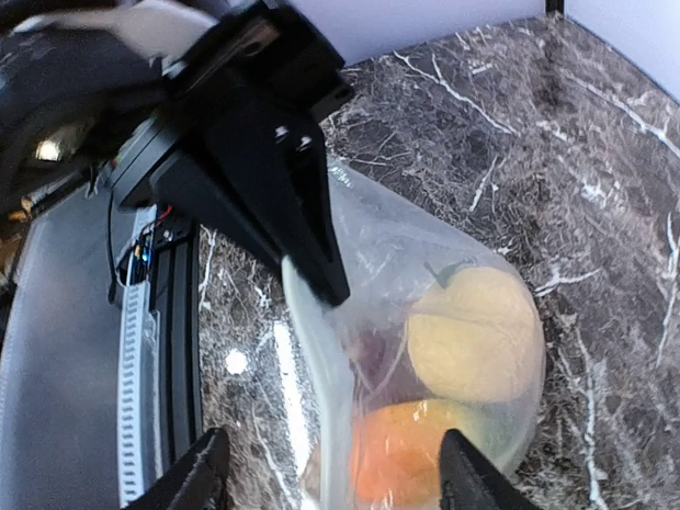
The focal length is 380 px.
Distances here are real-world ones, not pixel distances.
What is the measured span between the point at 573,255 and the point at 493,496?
1.051ft

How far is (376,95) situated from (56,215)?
709 millimetres

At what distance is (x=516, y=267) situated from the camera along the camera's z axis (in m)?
0.33

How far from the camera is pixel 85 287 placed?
498 mm

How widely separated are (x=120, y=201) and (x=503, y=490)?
151mm

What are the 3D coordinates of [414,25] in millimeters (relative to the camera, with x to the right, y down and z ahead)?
(132, -405, 572)

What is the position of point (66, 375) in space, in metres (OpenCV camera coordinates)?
(-0.391, 0.172, 0.420)

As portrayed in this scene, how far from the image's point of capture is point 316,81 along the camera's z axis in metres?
0.14

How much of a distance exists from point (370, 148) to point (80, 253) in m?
0.52

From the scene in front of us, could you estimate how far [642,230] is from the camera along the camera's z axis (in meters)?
0.30

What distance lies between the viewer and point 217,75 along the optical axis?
112mm

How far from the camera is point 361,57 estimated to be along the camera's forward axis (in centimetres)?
60.9

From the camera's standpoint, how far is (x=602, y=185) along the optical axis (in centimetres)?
33.7

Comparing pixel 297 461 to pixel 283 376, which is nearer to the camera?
pixel 297 461

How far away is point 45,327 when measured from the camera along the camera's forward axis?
488mm

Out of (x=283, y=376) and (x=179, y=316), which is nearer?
(x=283, y=376)

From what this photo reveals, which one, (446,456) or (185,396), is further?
(185,396)
